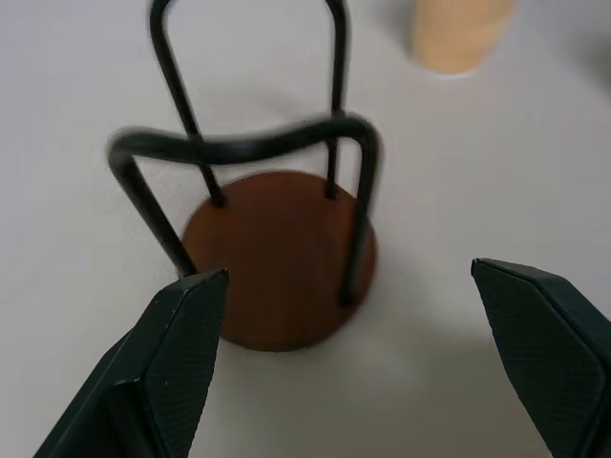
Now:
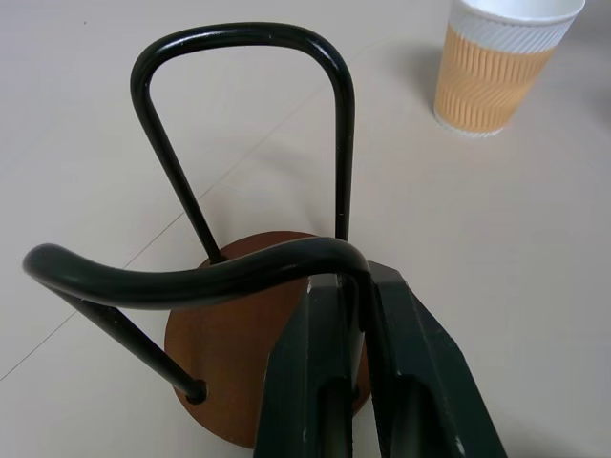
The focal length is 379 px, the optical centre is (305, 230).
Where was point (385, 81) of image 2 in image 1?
[366, 28]
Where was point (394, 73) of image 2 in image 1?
[375, 21]
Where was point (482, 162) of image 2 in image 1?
[455, 102]
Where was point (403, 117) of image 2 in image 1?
[382, 62]
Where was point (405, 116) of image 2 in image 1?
[384, 62]
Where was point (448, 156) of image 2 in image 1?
[423, 98]
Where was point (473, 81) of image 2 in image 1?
[445, 23]
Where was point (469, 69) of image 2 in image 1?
[441, 10]
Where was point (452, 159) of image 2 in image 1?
[427, 100]
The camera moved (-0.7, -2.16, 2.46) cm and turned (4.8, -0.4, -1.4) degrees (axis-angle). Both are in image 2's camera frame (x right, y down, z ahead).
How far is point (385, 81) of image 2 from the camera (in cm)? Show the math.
Match in image 1: (366, 28)
Lens distortion: small
With the camera's turn undone = (366, 28) rotated by (-4.8, 0.4, 1.4) degrees = (371, 68)
Disparity in x = 371 − 385 = -14 px
Pixels from centre = 371 − 305 = 66 px
Depth = (focal length × move right − pixels from centre × move ahead) / disparity = (379 × (-0.7) − 66 × 2.46) / (-14) = (-265.3 − 162.36) / (-14) = -427.66 / (-14) = 30.5 cm
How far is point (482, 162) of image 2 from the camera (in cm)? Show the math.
Match in image 1: (455, 102)
Lens distortion: small
With the camera's turn undone = (455, 102) rotated by (-4.8, 0.4, 1.4) degrees = (457, 140)
Disparity in x = 457 − 482 = -25 px
Pixels from centre = 457 − 305 = 152 px
Depth = (focal length × move right − pixels from centre × move ahead) / disparity = (379 × (-0.7) − 152 × 2.46) / (-25) = (-265.3 − 373.92) / (-25) = -639.22 / (-25) = 25.6 cm
